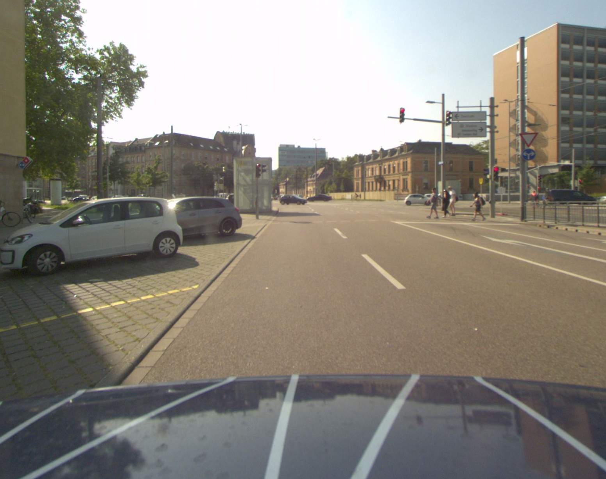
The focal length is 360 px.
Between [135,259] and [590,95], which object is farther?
[590,95]

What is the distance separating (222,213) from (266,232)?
2.76 meters

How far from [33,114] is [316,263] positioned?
26448 mm

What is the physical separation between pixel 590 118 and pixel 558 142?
34.3 ft

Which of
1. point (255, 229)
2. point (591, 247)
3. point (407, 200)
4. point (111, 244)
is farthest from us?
point (407, 200)

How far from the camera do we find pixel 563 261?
27.0 ft

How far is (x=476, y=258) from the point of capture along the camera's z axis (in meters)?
8.34

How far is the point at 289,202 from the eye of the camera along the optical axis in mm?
51197

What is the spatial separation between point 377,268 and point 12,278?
705 centimetres

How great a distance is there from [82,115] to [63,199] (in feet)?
99.0

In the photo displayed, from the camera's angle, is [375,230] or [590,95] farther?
[590,95]

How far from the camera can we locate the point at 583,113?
7711cm

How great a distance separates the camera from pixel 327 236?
12.8 metres

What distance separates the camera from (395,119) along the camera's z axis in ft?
65.8

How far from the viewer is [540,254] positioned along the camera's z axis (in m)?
8.96

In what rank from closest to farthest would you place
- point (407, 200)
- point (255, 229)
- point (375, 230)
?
point (375, 230), point (255, 229), point (407, 200)

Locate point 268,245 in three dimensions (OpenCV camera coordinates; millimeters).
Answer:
(-1092, 145, 11161)

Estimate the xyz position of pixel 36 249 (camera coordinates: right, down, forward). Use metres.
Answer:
(-5.06, 0.17, 6.72)

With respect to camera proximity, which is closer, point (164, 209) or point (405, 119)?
point (164, 209)

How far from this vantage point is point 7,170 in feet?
52.0

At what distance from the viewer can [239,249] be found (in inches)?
400

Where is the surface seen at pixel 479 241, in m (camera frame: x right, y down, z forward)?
(5.49, 0.01, 11.27)

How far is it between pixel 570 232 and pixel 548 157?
8057 cm
